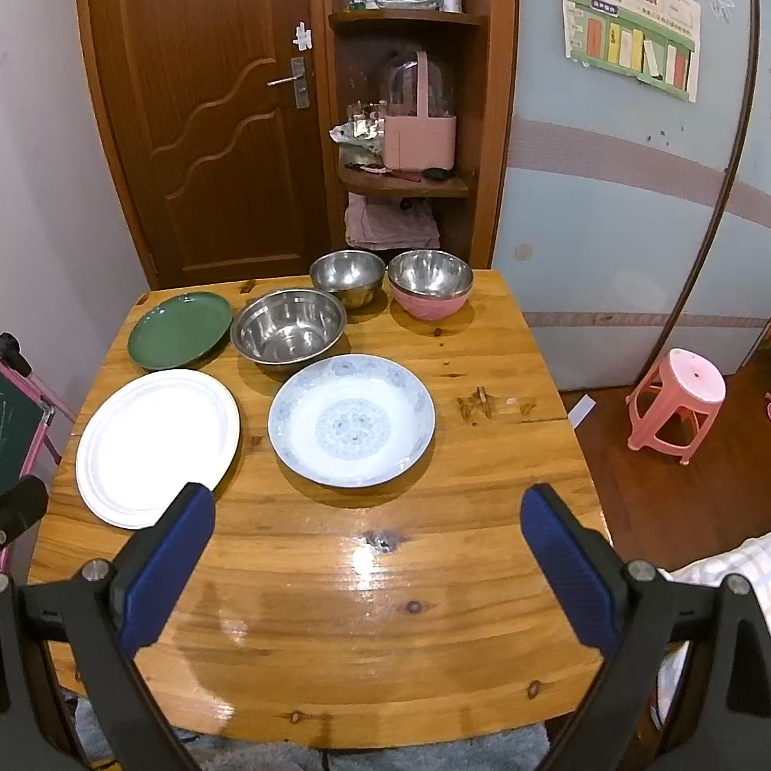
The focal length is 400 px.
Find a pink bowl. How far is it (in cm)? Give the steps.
Position in the image: (418, 306)
Endpoints: (395, 300), (461, 307)
Span in pixels = √((461 - 395)² + (307 - 300)²) = 66 px
Actual span ≈ 9.2 cm
Distance = focal length · actual span / span in pixels = 400 · 9.2 / 66 = 55.8 cm
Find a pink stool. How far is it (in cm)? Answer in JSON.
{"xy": [688, 385], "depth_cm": 92.8}
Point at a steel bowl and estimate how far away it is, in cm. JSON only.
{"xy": [353, 274], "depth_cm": 59.5}
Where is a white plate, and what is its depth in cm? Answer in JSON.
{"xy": [169, 429], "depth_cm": 44.9}
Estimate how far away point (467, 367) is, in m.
0.509
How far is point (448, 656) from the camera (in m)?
0.277
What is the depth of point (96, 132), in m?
1.034
